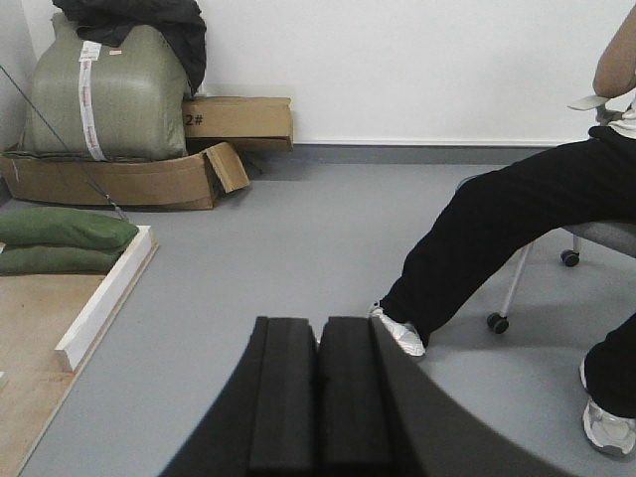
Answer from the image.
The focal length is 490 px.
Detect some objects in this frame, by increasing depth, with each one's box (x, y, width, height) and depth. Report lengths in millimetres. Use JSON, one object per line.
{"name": "white sneaker", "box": [579, 361, 57, 95], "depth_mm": 1087}
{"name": "gray office chair", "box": [487, 95, 149, 239], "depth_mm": 1133}
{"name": "white sneaker", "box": [369, 303, 56, 54], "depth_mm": 1296}
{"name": "white rectangular board", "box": [56, 226, 98, 146], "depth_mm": 1473}
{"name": "green fabric bag", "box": [0, 207, 138, 42], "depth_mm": 1628}
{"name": "green fabric bag", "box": [0, 245, 125, 29], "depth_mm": 1662}
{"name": "large green wrapped bale", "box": [20, 13, 169, 148], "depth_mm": 1922}
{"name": "cardboard box", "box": [0, 143, 249, 67], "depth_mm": 2039}
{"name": "cardboard box", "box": [183, 96, 110, 55], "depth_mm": 2192}

